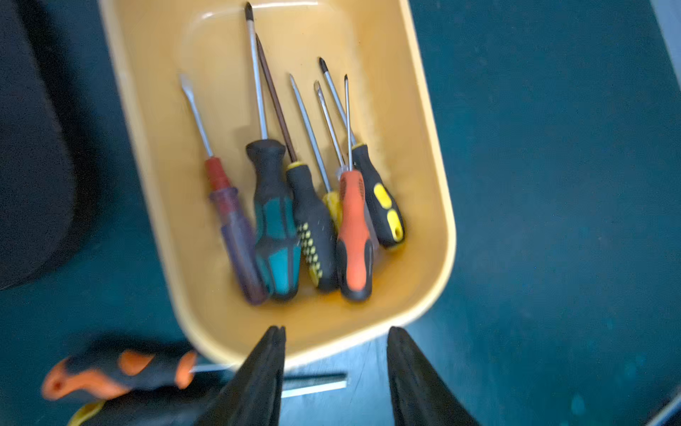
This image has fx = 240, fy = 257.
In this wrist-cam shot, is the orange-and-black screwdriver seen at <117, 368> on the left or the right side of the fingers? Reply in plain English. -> Relative to the gripper, the orange-and-black screwdriver seen at <117, 368> is on the left.
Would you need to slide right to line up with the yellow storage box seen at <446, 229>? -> yes
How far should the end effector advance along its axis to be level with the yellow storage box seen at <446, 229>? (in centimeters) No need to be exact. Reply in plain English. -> Counting only the direction the gripper points, the yellow storage box seen at <446, 229> is ahead of the jaw tips by 7 centimeters.
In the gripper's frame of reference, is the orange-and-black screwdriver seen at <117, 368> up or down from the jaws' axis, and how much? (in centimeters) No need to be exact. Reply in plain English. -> The up/down move of the end effector in its own frame that lines it up with the orange-and-black screwdriver seen at <117, 368> is 7 centimeters down.
